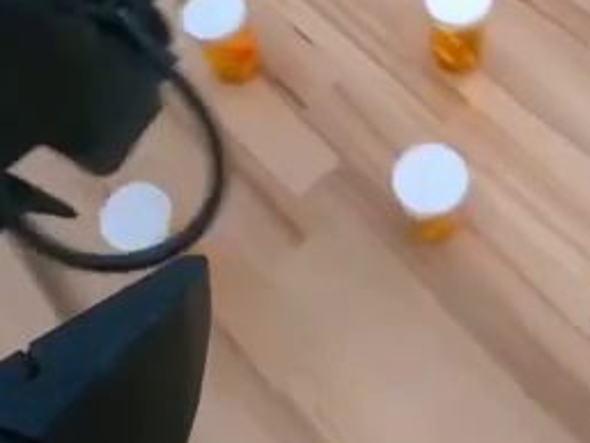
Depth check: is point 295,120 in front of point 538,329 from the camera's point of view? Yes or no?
No
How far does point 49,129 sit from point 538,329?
12.7 inches
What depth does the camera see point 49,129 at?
10.3 inches
